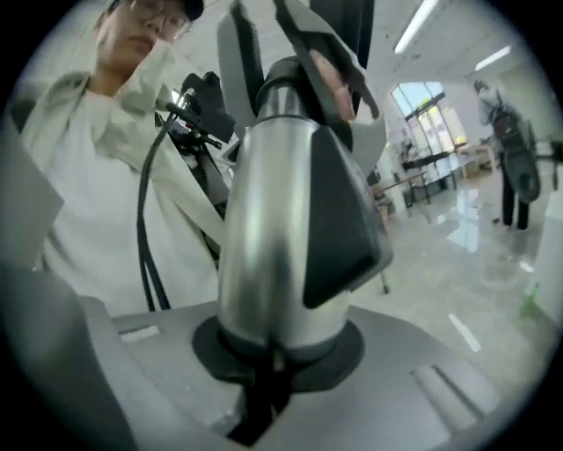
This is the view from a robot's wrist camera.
Input: Give me the depth of the spot at pixel <252, 238>. Give it in centimetres.
Output: It's roughly 7.4 cm from the lens.
Input: What depth does the camera see the spot at pixel <277, 201> at, in centimetres?
Output: 7.1 cm.
Input: The spot at pixel <277, 201> to the spot at pixel <252, 238>, how far, in centimetres?
Output: roughly 2.5 cm
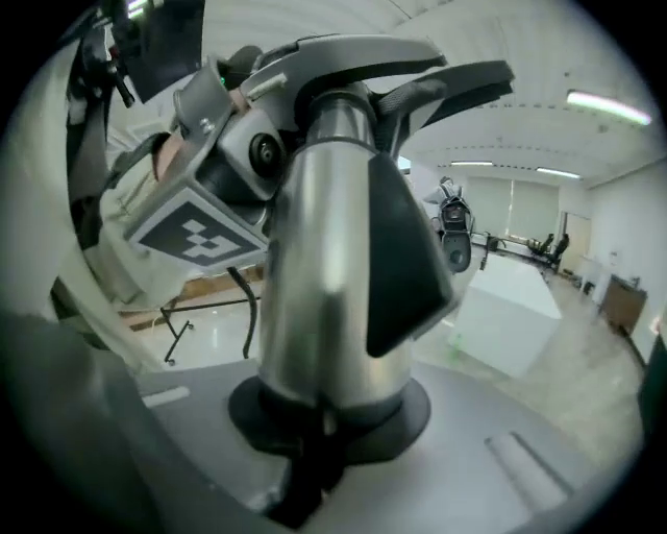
Input: Give me the depth of the spot at pixel <475, 315>. Give it in centimetres.
Output: It's roughly 83.9 cm from the lens.
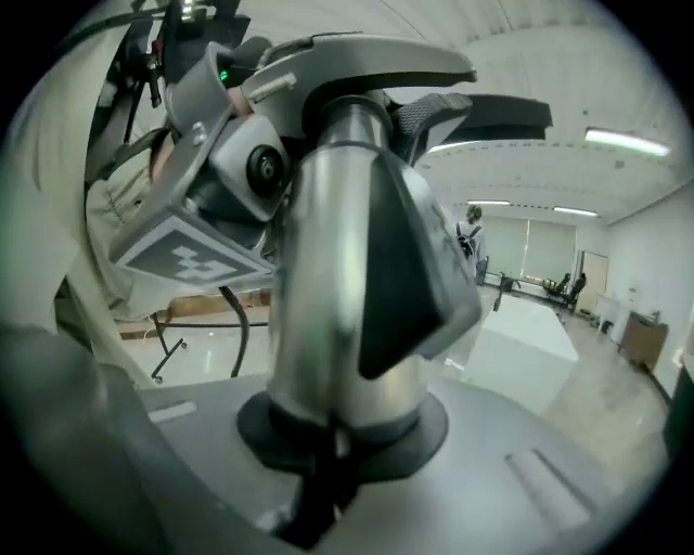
Input: Give me the depth of the spot at pixel <251, 319>. Give it in centimetres.
Output: It's roughly 177.1 cm from the lens.
